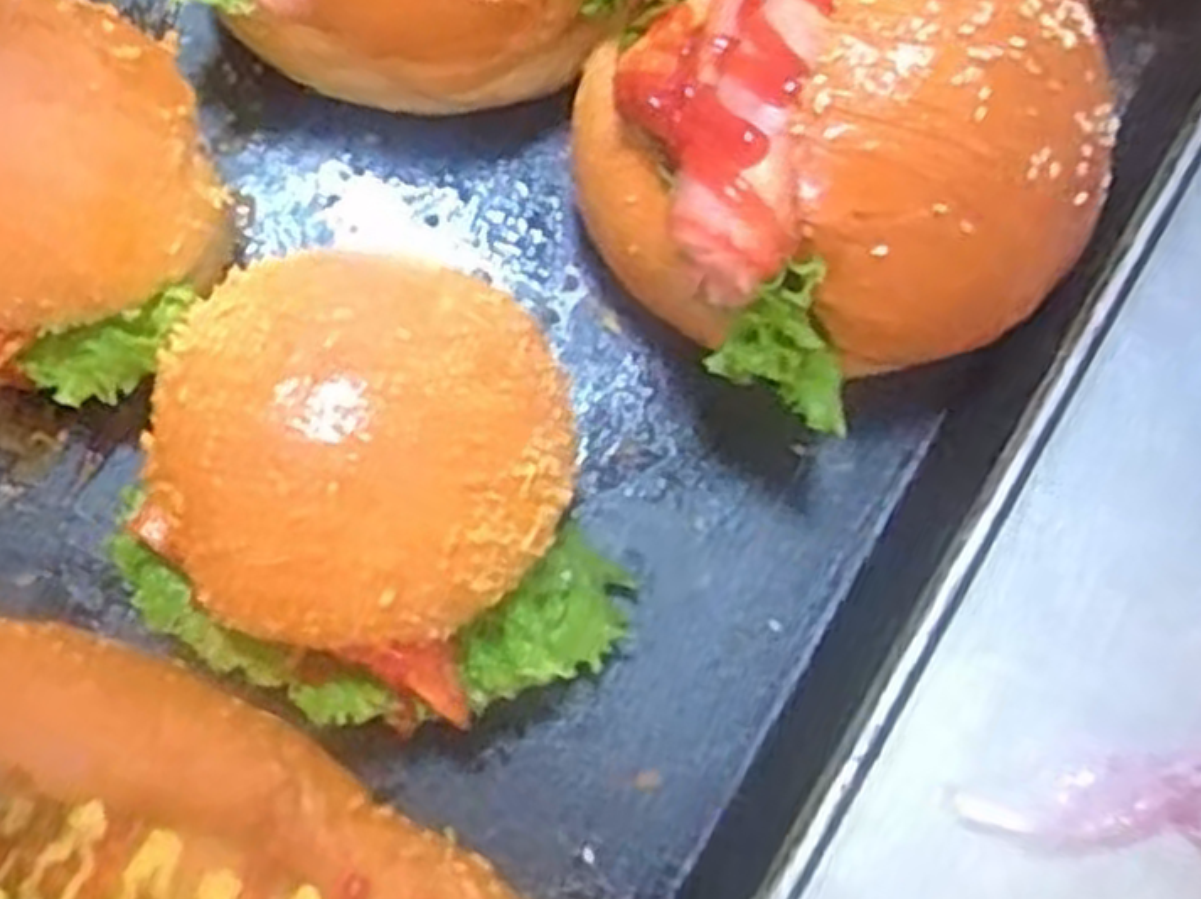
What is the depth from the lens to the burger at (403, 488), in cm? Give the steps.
Edges: (119, 573), (627, 577)
True size across the view ≈ 10.7 cm
Size in the image = √((627 − 119)² + (577 − 573)²) = 508 px
Focal length ≈ 1260 px
Distance from the camera = focal length × true size / size in the image = 1260 × 10.7 / 508 = 26.5 cm
